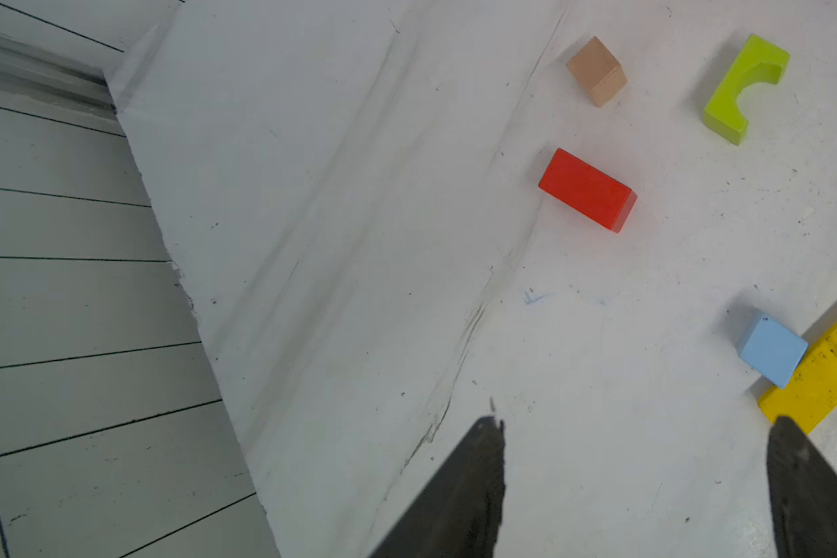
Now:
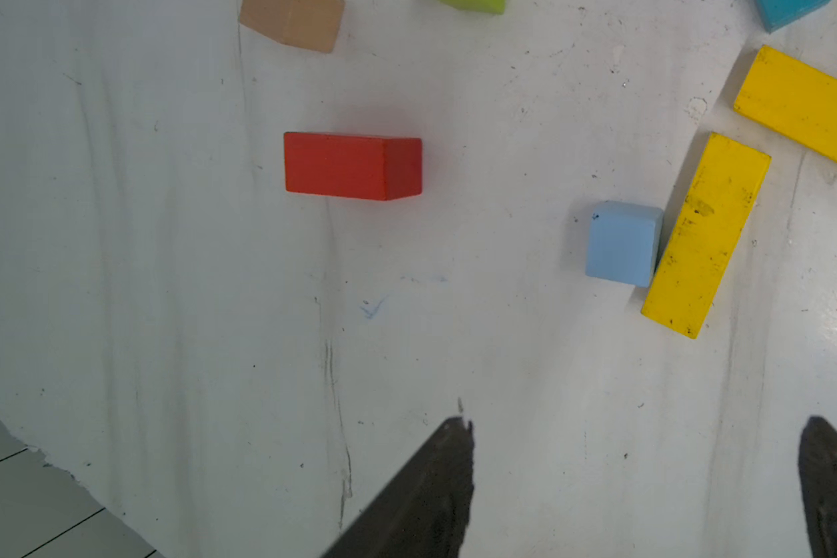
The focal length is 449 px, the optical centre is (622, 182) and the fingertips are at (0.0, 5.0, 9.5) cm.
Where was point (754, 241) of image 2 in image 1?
out of view
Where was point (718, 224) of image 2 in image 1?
out of view
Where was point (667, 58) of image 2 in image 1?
out of view
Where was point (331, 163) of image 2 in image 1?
[580, 183]
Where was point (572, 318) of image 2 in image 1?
[692, 383]
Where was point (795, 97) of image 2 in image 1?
out of view
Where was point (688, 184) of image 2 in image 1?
[831, 328]
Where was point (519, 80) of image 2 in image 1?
[728, 193]
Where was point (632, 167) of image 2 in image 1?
[787, 294]
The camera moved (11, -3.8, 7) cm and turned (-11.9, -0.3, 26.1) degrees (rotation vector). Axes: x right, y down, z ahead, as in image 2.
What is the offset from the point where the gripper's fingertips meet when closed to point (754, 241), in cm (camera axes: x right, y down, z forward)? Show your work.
In image 1: out of view, so can't triangulate
Estimated depth ≈ 22.0 cm
Right of the camera ≈ 6.4 cm
Down from the camera ≈ 2.7 cm
From the fingertips = (right, down, depth) - fingertips = (6.4, 2.7, 22.0) - (0.0, 5.0, 9.5) = (6.4, -2.3, 12.5) cm
If I closed now, would that point be between the fingertips? no
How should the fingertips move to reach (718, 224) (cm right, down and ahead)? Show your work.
In image 1: out of view, so can't triangulate
Estimated depth ≈ 20.8 cm
Right of the camera ≈ 4.4 cm
Down from the camera ≈ 1.8 cm
From the fingertips = (right, down, depth) - fingertips = (4.4, 1.8, 20.8) - (0.0, 5.0, 9.5) = (4.4, -3.2, 11.3) cm
If I closed now, would that point be between the fingertips? no
